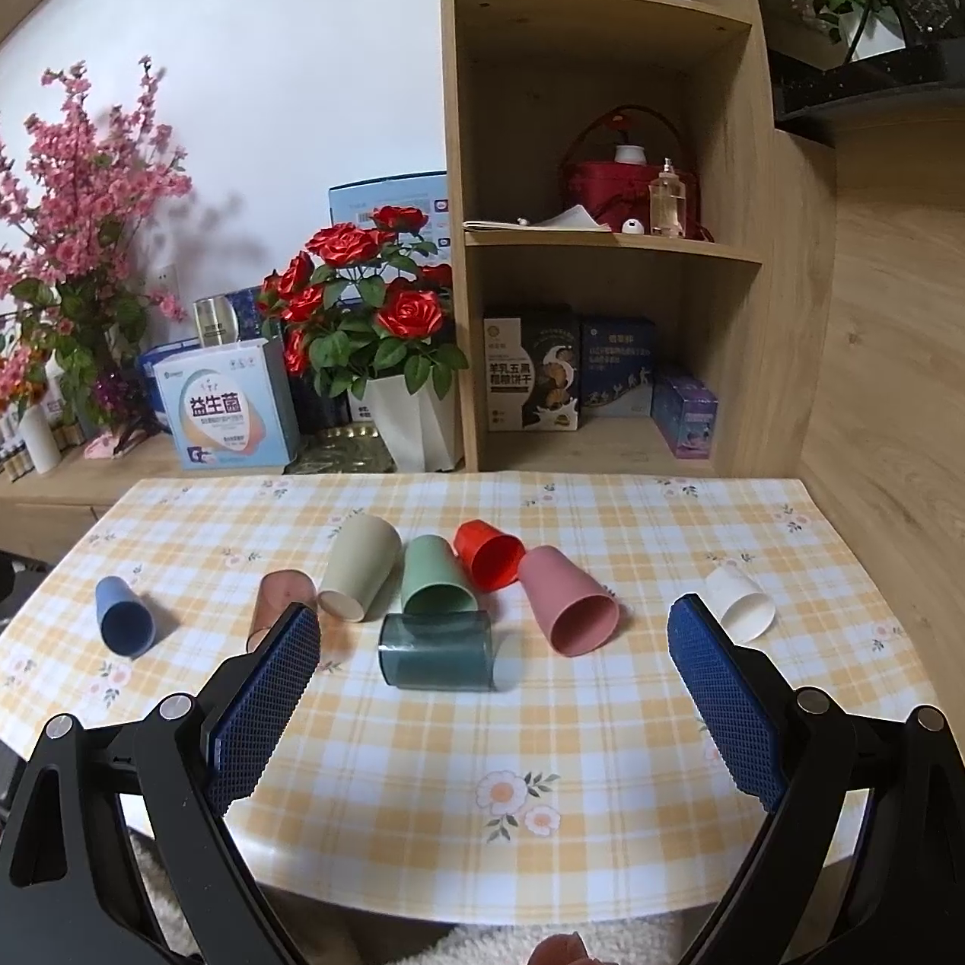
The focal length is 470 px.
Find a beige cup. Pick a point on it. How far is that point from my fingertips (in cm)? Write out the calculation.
Where the fingertips would meet: pixel (493, 614), depth ≈ 12.9 cm
Beige cup: pixel (364, 553), depth ≈ 48.1 cm
Ahead = object depth - fingertip depth = 48.1 - 12.9 = 35.2 cm
Right of the fingertips ≈ -13.3 cm
Down from the fingertips ≈ 3.6 cm
Total distance = √(ahead² + right² + down²) = √(35.2² + (-13.3)² + 3.6²) = 37.8 cm
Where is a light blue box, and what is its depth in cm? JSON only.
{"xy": [229, 405], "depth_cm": 78.1}
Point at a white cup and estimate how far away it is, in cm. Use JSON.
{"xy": [745, 611], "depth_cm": 42.3}
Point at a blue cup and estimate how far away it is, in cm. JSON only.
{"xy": [127, 625], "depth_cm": 42.0}
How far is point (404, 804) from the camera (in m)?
0.298
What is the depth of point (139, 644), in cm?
41.2
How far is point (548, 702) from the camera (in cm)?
38.2
